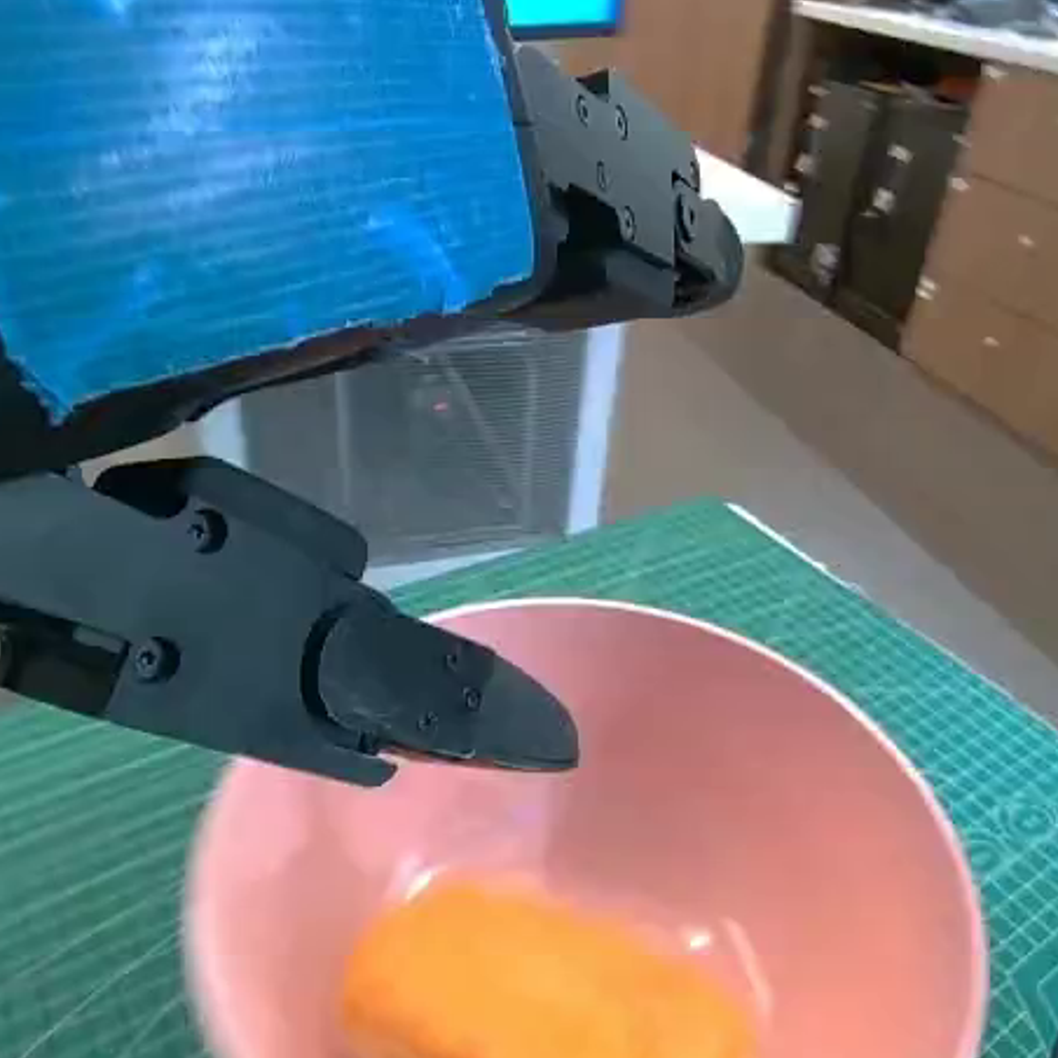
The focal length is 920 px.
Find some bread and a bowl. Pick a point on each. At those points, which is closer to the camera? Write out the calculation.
Bread: at (548, 1000), depth ≈ 23.9 cm
Bowl: at (841, 827), depth ≈ 27.2 cm
Depths: 23.9 < 27.2
Closer to the camera: bread
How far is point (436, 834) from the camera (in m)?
0.299
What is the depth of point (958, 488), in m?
2.078
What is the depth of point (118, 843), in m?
0.329
